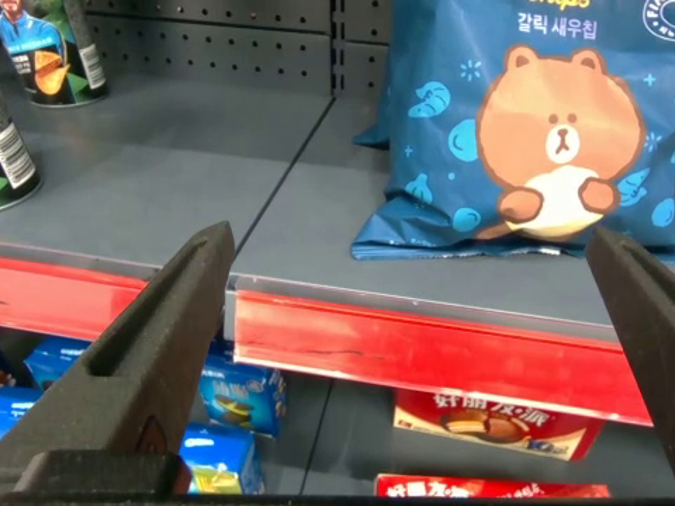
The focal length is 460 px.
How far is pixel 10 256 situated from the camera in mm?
276

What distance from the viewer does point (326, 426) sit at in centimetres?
56.9

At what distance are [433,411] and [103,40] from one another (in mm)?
521

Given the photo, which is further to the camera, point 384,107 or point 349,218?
point 384,107

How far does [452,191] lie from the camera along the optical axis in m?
0.215

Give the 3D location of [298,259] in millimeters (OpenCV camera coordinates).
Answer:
(-20, 3, 249)

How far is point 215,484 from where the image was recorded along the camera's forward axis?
0.423 meters

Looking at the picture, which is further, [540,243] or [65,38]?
[65,38]

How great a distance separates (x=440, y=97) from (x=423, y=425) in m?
0.453

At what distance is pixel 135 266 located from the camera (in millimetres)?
254

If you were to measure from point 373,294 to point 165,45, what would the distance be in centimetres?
35.0

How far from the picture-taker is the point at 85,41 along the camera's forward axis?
38.1 centimetres

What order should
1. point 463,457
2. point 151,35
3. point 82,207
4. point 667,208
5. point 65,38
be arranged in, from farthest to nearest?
1. point 463,457
2. point 151,35
3. point 65,38
4. point 82,207
5. point 667,208

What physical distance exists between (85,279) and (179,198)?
0.070 m

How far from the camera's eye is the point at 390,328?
8.92 inches

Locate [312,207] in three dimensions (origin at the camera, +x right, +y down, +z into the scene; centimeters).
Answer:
(-1.4, -2.8, 28.7)

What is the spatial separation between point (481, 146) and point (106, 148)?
0.904ft

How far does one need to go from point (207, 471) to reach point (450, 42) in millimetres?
397

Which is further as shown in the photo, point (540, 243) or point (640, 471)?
point (640, 471)

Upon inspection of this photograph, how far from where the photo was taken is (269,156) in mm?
339

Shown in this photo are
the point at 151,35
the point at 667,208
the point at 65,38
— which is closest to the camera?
the point at 667,208

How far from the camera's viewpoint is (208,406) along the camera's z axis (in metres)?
0.547

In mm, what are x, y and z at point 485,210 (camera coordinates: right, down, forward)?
(71, -20, 214)
